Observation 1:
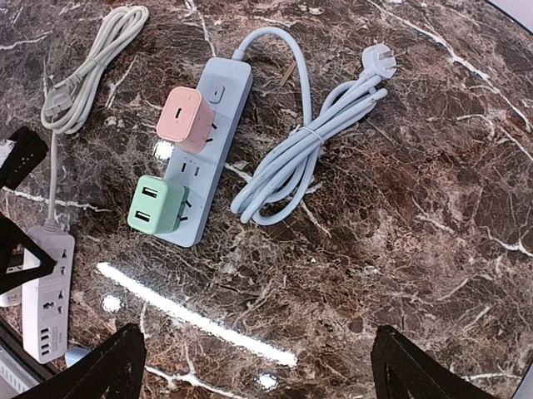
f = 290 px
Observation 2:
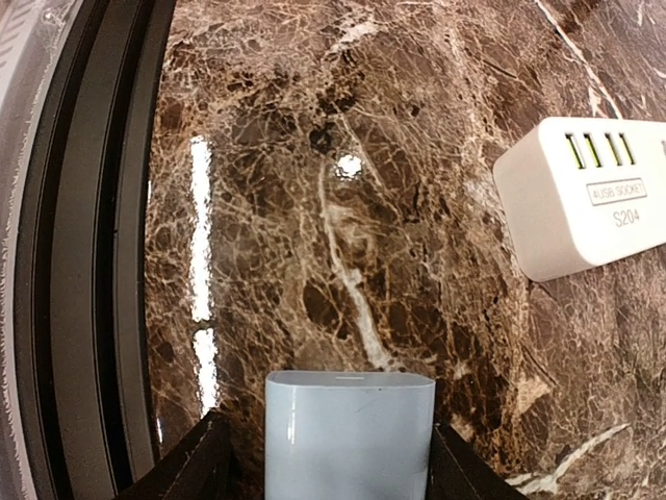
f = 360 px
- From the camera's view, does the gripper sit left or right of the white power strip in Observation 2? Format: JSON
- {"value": "left"}
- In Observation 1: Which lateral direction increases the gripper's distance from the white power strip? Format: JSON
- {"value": "right"}
